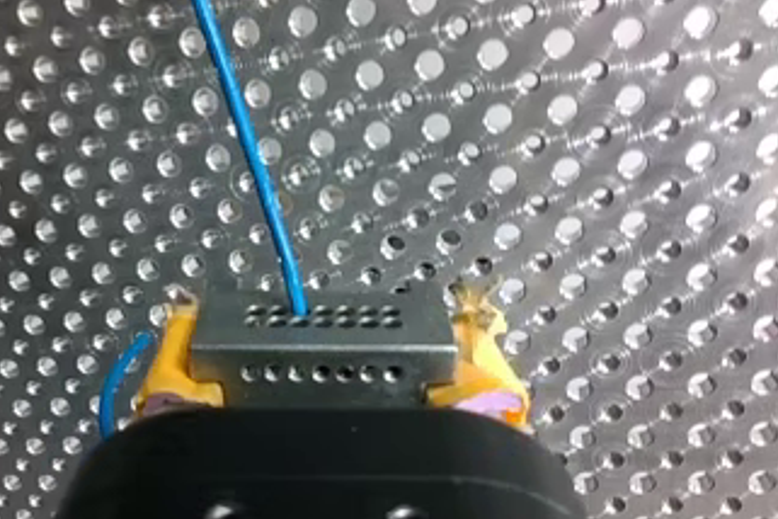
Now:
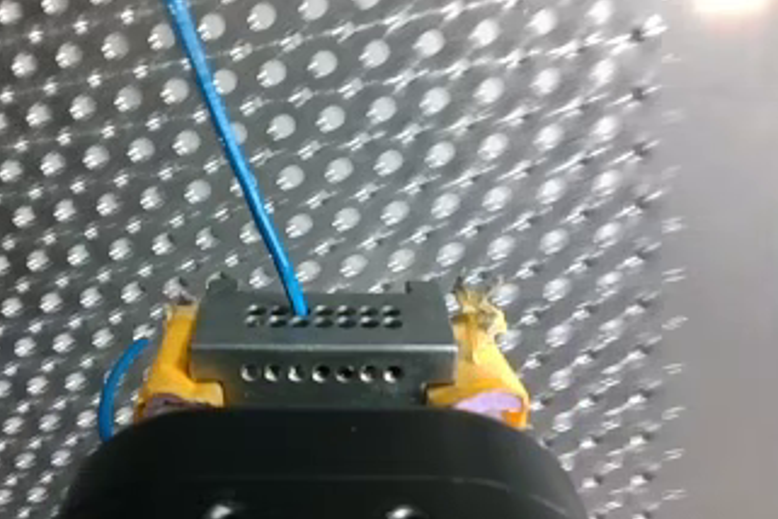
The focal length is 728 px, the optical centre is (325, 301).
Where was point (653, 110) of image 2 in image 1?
out of view
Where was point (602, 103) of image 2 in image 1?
out of view
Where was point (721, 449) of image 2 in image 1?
out of view
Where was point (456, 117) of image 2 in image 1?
out of view
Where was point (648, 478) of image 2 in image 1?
out of view
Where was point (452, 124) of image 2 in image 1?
out of view
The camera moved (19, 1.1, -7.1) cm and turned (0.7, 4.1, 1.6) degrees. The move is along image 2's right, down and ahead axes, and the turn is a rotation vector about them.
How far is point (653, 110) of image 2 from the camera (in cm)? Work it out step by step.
Same point in image 1: out of view, so can't triangulate
Depth by eye ≈ 29.4 cm
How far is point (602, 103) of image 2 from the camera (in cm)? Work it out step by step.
Same point in image 1: out of view, so can't triangulate
Depth by eye ≈ 29.5 cm
